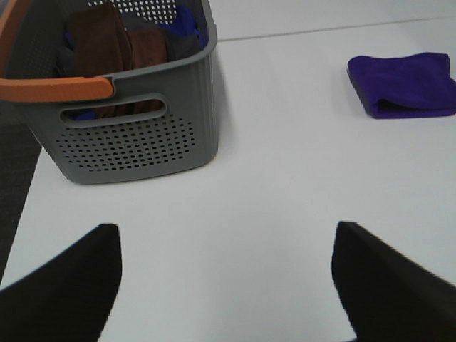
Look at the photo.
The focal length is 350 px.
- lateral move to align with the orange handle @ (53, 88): Left: 17.3 centimeters.
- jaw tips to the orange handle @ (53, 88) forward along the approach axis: 26.4 centimeters.
